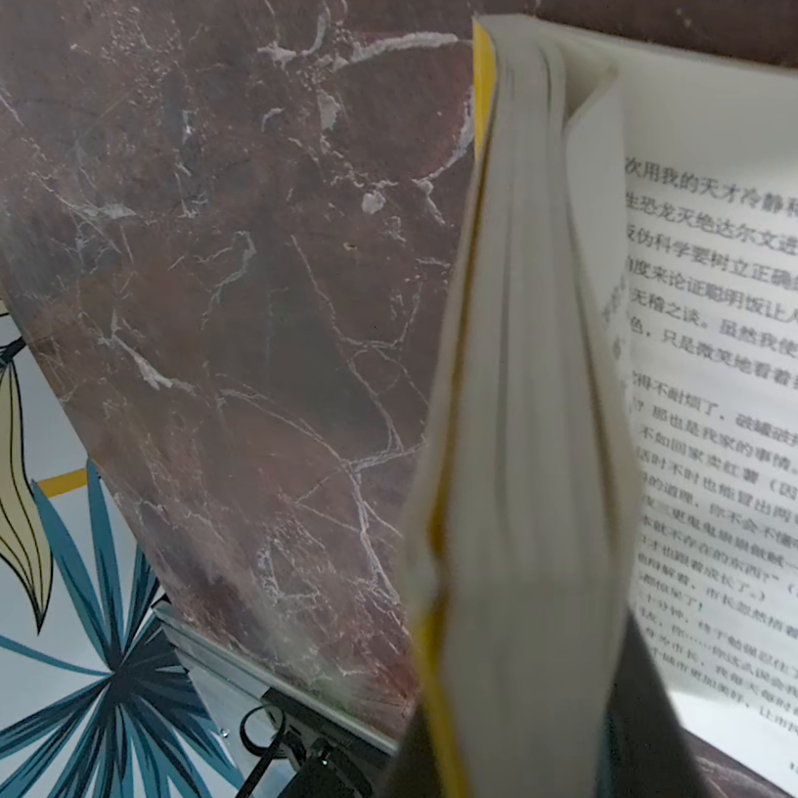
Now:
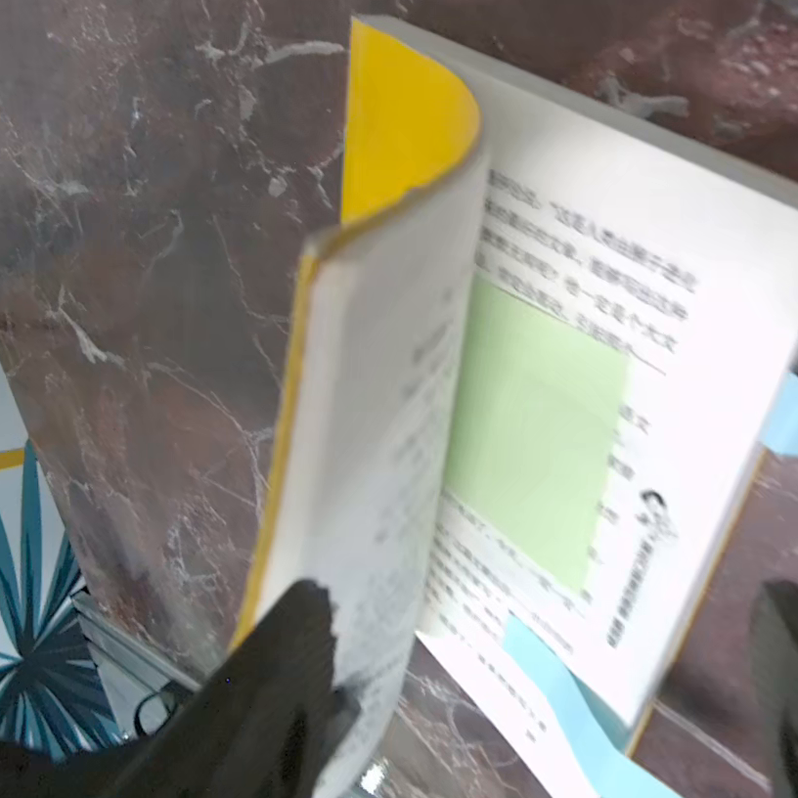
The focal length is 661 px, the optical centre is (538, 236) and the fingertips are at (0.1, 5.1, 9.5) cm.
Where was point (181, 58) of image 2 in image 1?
[240, 62]
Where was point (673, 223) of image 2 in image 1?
out of view
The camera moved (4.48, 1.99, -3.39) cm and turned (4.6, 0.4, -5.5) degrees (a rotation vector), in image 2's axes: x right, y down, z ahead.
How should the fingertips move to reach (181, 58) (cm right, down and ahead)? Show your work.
In image 1: (240, 62)
Lens distortion: small
Corrected for the turn = (240, 62) rotated by (-4.6, -0.4, 5.5) degrees = (256, 90)
Shift in x = 256 - 181 = 75 px
Pixels from centre = 256 - 538 = -282 px
Depth = (focal length * move right - pixels from centre * move ahead) / shift = (661 * 4.48 - (-282) * (-3.39)) / 75 = (2961.28 - 955.98) / 75 = 2005.3 / 75 = 26.7 cm
Right of the camera ≈ -14.4 cm
Down from the camera ≈ -6.7 cm
Offset = (right, down, depth) - fingertips = (-14.4, -6.7, 26.7) - (0.1, 5.1, 9.5) = (-14.5, -11.8, 17.2) cm
Is that point where the fingertips would close? no
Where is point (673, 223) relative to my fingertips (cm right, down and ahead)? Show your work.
In image 1: out of view, so can't triangulate
Estimated depth ≈ 14.9 cm
Right of the camera = (x - centre x) * depth / focal length = (673 - 538) * 14.9 / 661 = 3.0 cm
Down from the camera = (y - centre y) * depth / focal length = (223 - 236) * 14.9 / 661 = -0.3 cm
Offset = (right, down, depth) - fingertips = (3.0, -0.3, 14.9) - (0.1, 5.1, 9.5) = (2.9, -5.4, 5.4) cm
Is that point where the fingertips would close? no
